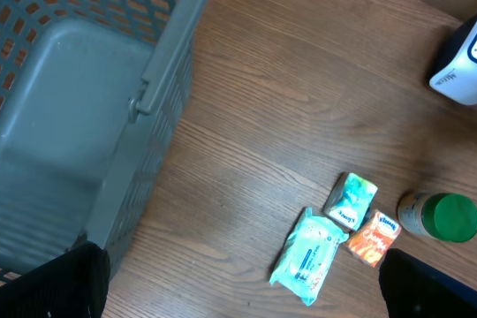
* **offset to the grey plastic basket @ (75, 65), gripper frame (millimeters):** 250 left / 12 up / 371 forward
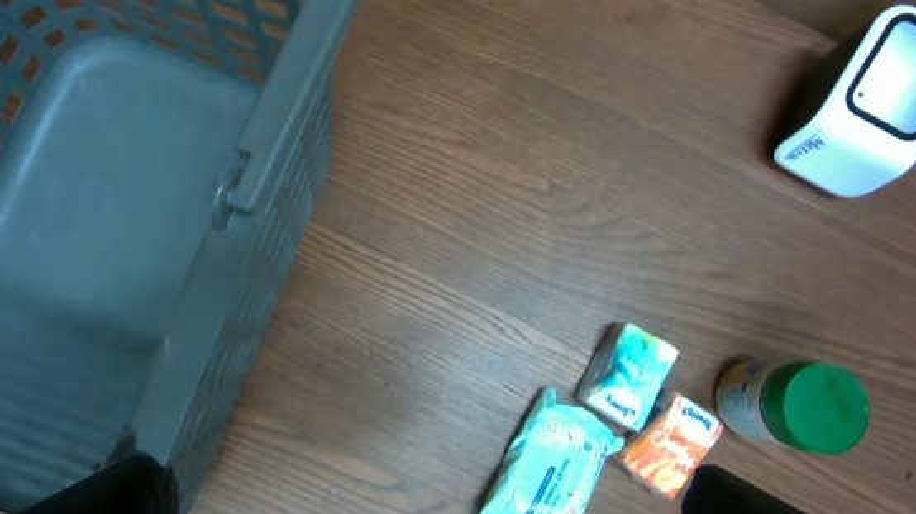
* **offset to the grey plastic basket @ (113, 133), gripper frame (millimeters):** 250 left / 4 up / 368 forward
